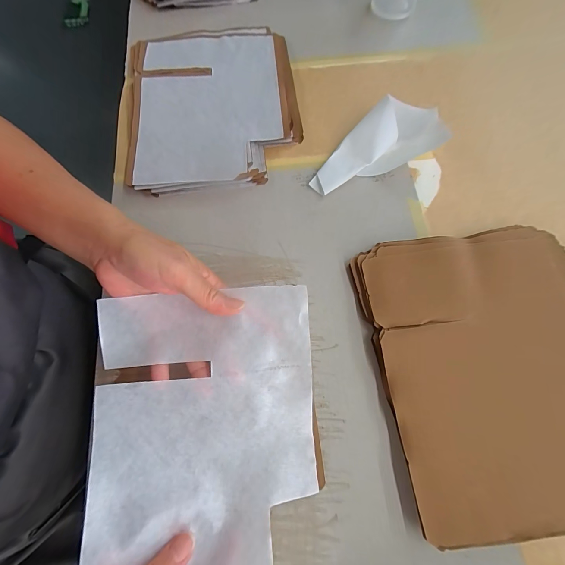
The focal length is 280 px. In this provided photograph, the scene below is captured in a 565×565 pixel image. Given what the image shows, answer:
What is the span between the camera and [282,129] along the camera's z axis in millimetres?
349

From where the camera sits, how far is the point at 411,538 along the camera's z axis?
240 millimetres

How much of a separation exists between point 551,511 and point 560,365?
0.389 ft

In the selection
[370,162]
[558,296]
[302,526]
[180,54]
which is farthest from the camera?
[180,54]

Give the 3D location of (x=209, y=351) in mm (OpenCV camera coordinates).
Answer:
(-62, 59, 243)

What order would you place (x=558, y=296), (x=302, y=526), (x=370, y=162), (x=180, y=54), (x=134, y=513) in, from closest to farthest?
(x=134, y=513) → (x=302, y=526) → (x=558, y=296) → (x=370, y=162) → (x=180, y=54)

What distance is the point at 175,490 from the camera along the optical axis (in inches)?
8.80

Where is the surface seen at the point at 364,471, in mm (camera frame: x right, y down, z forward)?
(74, 171, 256)

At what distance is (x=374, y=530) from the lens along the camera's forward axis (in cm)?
24.3

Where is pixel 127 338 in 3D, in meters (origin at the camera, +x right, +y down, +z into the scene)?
(-0.134, 0.048, 0.244)

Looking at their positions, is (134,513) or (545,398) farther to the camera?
(545,398)

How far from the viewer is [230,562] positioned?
0.686 feet

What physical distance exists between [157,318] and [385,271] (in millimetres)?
224

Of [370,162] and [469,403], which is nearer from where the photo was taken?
[469,403]

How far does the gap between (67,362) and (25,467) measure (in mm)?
91

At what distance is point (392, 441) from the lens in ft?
0.862

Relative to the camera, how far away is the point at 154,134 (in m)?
0.346

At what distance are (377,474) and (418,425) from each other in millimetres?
58

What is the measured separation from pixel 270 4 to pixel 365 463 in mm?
653

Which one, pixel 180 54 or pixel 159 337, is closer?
pixel 159 337

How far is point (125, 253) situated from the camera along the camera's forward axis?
0.213 m

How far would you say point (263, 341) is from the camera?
245 millimetres

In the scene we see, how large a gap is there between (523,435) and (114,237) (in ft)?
1.248
